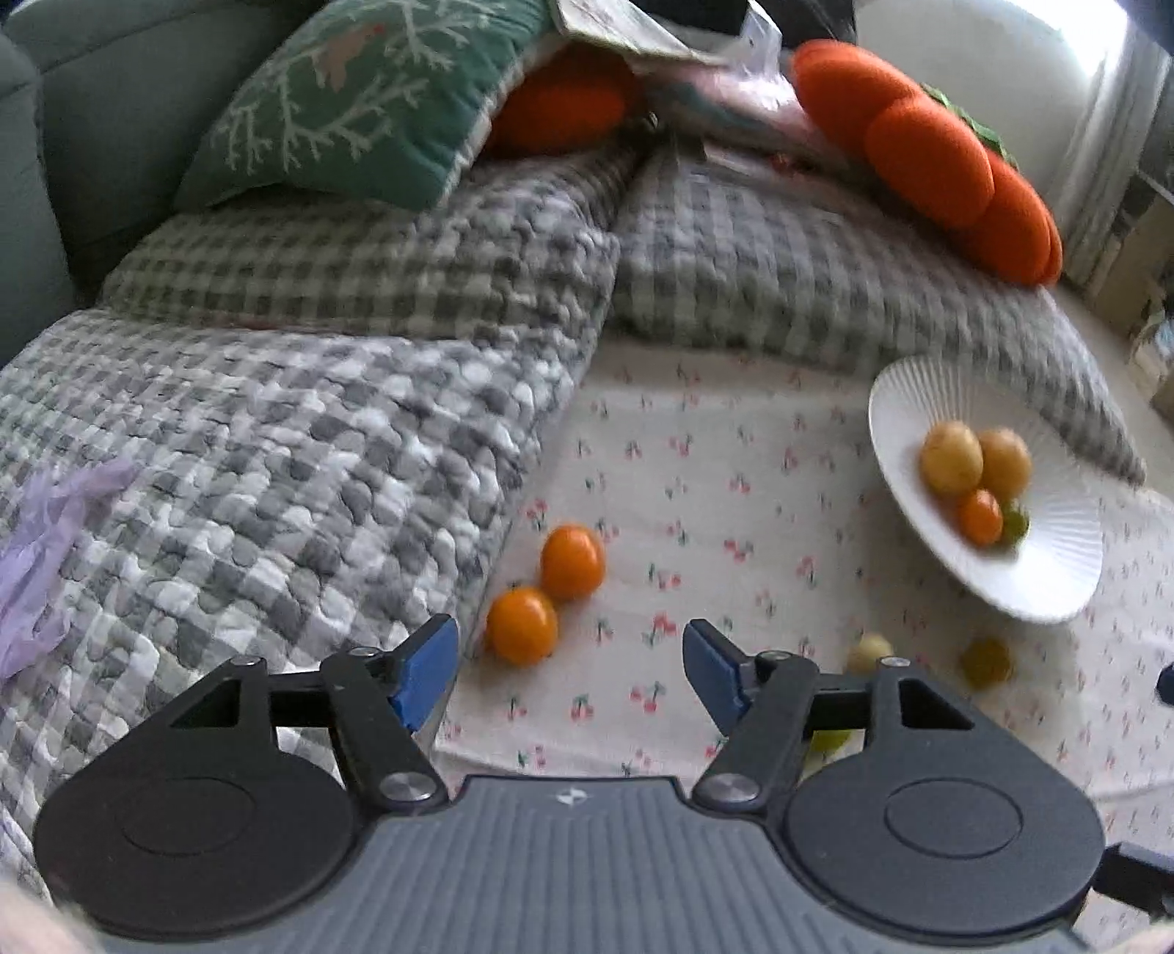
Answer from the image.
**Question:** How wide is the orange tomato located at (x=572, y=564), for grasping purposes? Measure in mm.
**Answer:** 31

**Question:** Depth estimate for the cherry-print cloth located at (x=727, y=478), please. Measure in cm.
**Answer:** 31.9

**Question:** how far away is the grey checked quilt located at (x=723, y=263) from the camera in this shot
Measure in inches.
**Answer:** 13.9

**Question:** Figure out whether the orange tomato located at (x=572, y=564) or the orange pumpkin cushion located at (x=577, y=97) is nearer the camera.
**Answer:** orange tomato

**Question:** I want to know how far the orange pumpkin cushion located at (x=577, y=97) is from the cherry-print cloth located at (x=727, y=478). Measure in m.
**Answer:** 0.386

